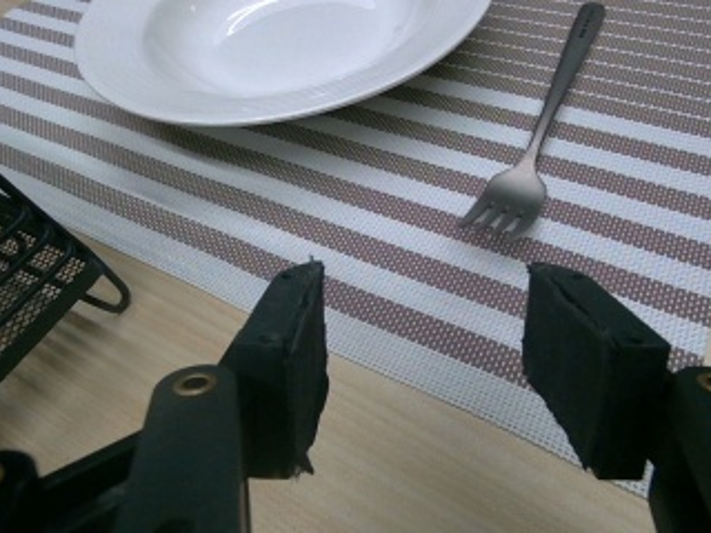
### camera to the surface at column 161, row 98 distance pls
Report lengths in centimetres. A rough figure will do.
21 cm

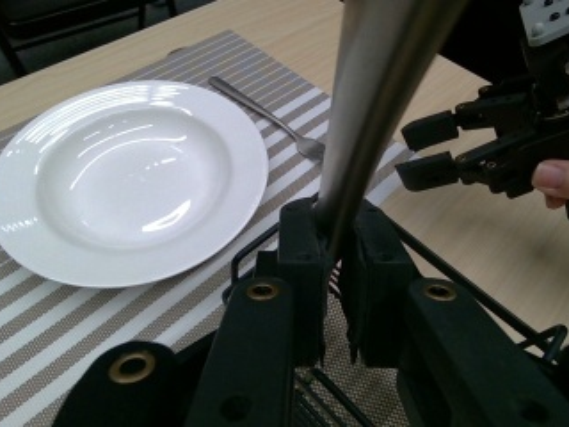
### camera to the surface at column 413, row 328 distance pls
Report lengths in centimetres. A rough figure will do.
7 cm

